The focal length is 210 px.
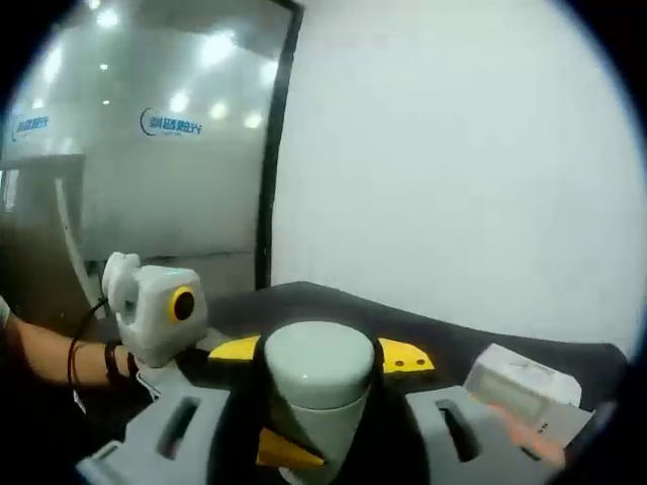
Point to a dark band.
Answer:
[111,359]

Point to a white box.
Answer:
(521, 389)

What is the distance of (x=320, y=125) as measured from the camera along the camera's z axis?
684 mm

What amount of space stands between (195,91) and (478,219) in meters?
0.966

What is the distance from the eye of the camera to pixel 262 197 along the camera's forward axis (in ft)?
2.761

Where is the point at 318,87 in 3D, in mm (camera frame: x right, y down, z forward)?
(-12, -608, 679)

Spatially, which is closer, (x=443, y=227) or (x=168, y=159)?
(x=443, y=227)

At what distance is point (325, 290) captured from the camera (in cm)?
67.0

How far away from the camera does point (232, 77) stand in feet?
1.987

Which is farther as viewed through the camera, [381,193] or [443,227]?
[381,193]

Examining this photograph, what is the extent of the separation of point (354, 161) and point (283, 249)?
0.430 metres

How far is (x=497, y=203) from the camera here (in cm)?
36.7

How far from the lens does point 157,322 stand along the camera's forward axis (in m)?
0.101

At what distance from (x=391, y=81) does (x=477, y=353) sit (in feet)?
2.480

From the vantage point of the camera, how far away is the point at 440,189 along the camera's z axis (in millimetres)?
460

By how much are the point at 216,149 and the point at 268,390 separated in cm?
78.9

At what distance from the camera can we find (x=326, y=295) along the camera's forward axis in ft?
2.051

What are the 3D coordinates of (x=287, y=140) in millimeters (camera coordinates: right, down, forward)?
(-140, -413, 795)

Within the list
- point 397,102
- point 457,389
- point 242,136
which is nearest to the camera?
point 457,389
